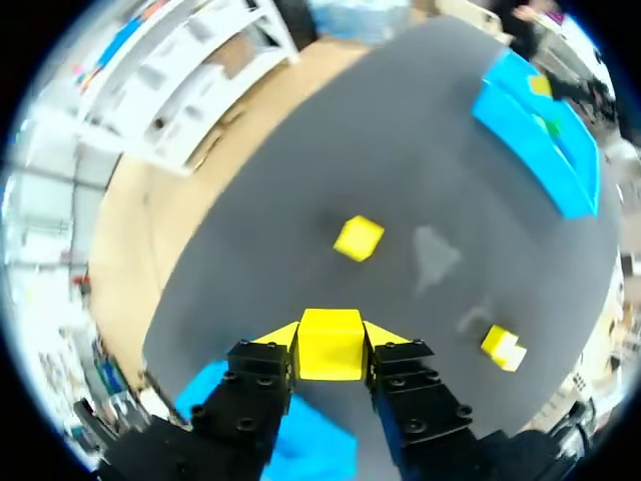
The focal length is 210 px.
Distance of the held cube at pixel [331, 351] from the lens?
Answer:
~10.2 centimetres.
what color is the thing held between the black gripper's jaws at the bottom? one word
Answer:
Yellow
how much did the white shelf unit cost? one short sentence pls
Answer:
I can't tell its price from the photo.
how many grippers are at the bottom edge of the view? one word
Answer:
One
